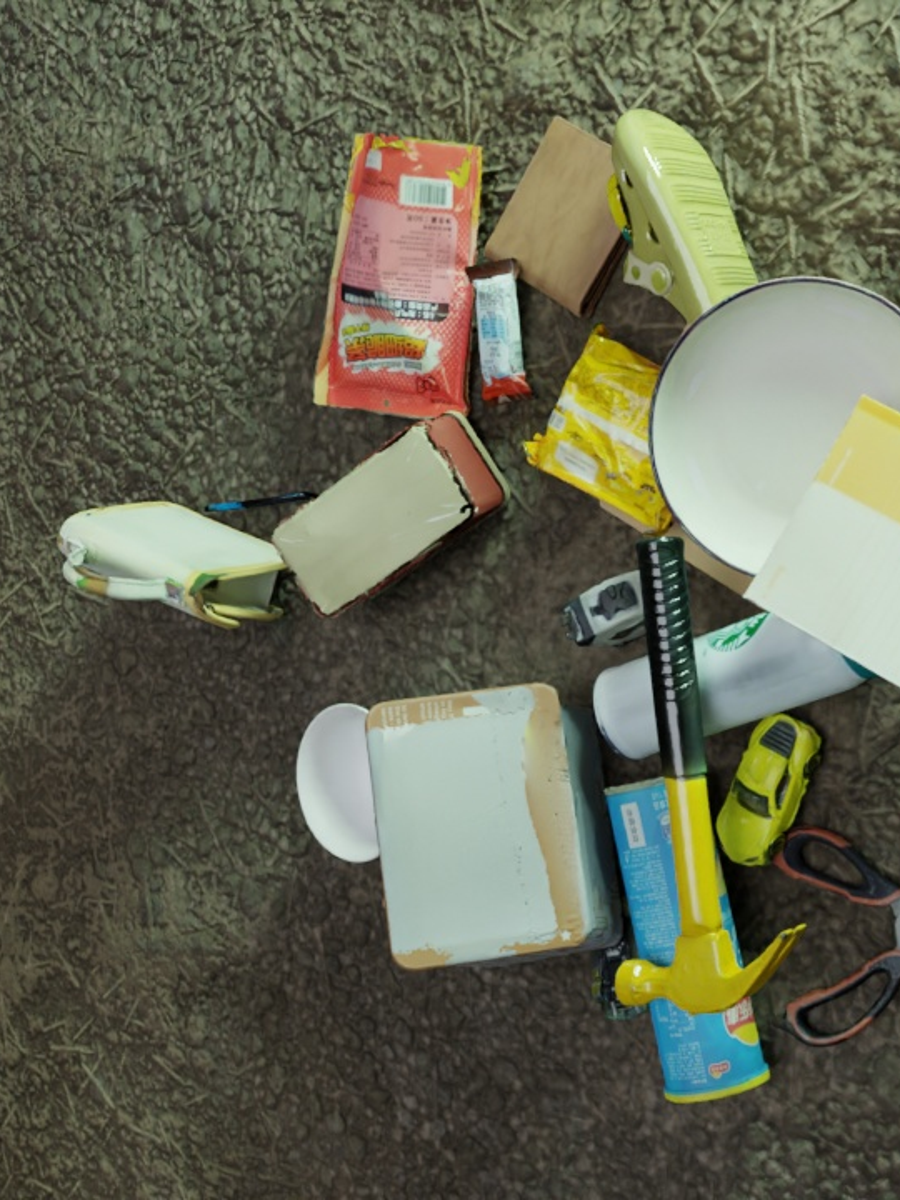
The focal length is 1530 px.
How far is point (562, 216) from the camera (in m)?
1.087
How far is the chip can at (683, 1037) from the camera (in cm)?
102.8
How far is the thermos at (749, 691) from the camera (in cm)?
99.3
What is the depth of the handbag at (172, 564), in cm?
120.4
